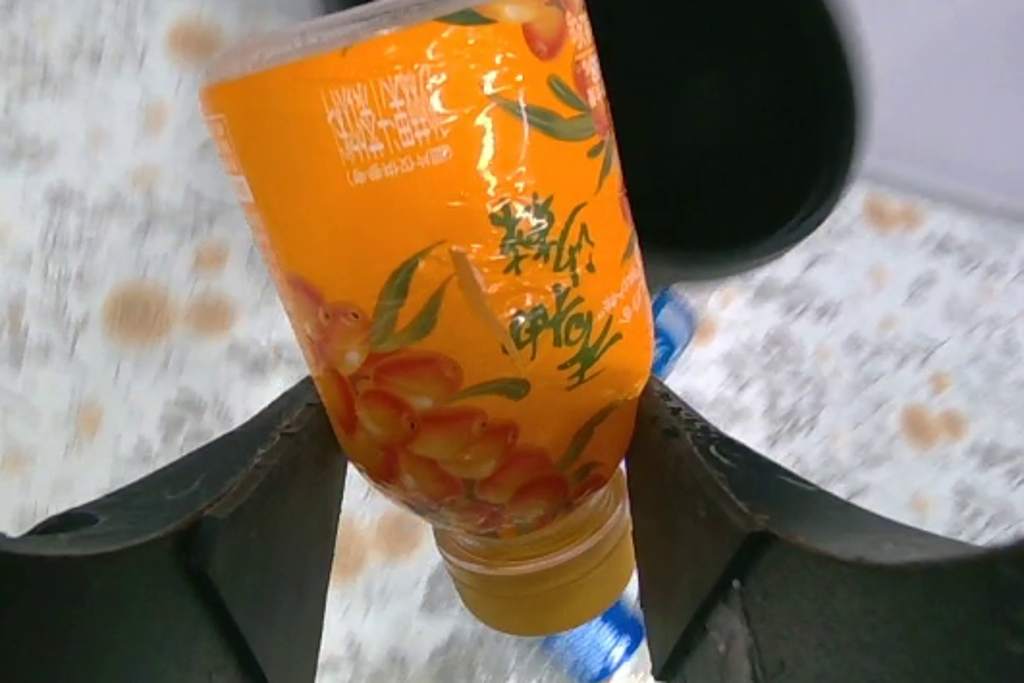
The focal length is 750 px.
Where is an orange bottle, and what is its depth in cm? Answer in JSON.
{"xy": [417, 143], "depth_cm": 9.3}
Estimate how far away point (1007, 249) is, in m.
0.761
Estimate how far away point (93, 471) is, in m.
0.412
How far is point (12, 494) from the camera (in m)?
0.395
